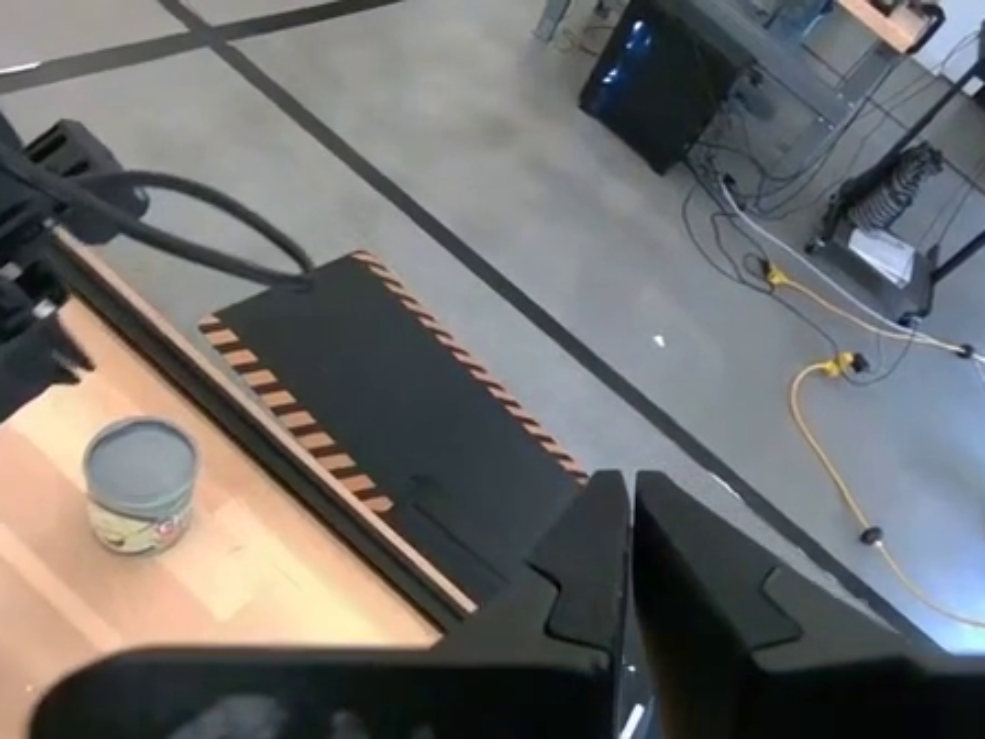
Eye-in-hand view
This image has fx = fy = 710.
Input: Is the target, the can, left or right of where the fingers are?
Output: Left
Input: How much farther forward along the gripper's axis is the can than the fingertips? In mm, please.
Output: About 304 millimetres
